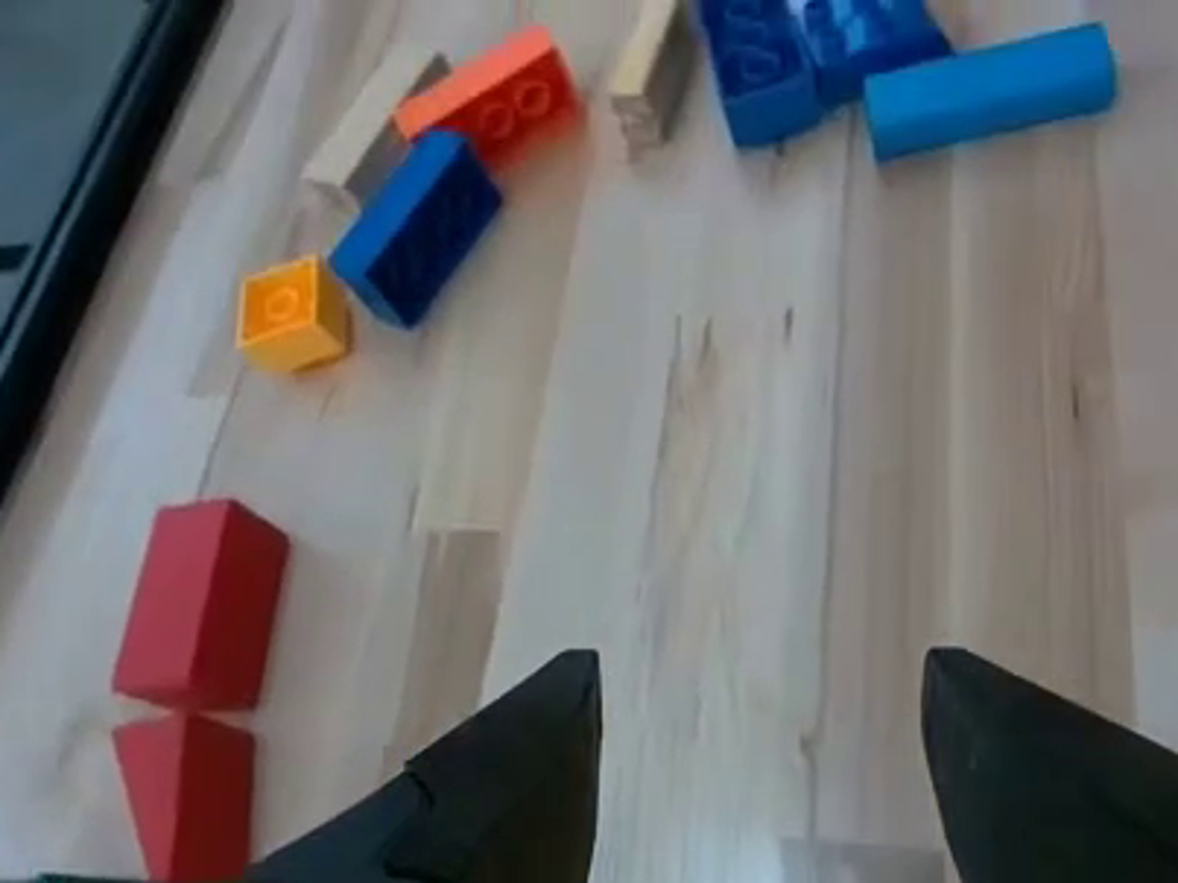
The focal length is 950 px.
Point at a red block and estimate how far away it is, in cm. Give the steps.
Position in the image: (206, 600)
Edges: (180, 707), (233, 503)
Apparent span = √((233 - 180)² + (707 - 503)²) = 211 px
True span ≈ 6.4 cm
Depth = focal length × true span / apparent span = 950 × 6.4 / 211 = 28.8 cm
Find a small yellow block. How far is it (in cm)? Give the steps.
Position in the image: (296, 317)
Edges: (237, 336), (343, 301)
Apparent span = √((343 - 237)² + (336 - 301)²) = 112 px
True span ≈ 4.0 cm
Depth = focal length × true span / apparent span = 950 × 4.0 / 112 = 33.9 cm
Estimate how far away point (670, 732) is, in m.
0.257
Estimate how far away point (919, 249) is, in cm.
30.0
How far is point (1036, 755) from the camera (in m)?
0.079
